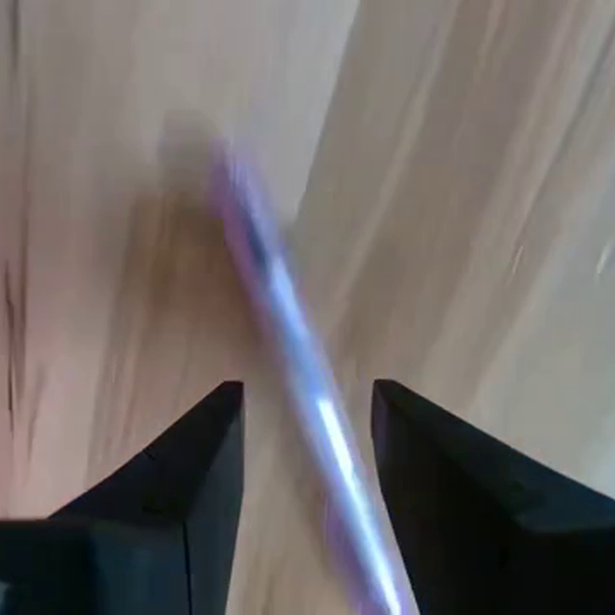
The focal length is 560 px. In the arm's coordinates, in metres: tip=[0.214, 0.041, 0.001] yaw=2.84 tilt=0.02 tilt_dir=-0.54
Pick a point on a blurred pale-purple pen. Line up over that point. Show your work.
Blurred pale-purple pen: at (286, 349)
Going straight down, the gripper lands at: (311, 369)
Gap right in the image ~ -0.006 m
Gap up in the image ~ 0.005 m
Image right, in the arm's axes = (cos(yaw), sin(yaw)) = (cos(2.84), sin(2.84)) = (-0.955, 0.297)
Image up, in the arm's axes = (-sin(yaw), cos(yaw)) = (-0.297, -0.955)
Move = gap right * image right + gap up * image up = -0.006 * (-0.955, 0.297) + 0.005 * (-0.297, -0.955) = (0.004, -0.007) m
Target = tip + move = (0.214, 0.041) + (0.004, -0.007) = (0.218, 0.034) m
Distance to move = sqrt(0.004**2 + (-0.007)**2) = 0.008 m
Lined up before moving (within 0.02 m)? 0.008 < 0.02, so yes
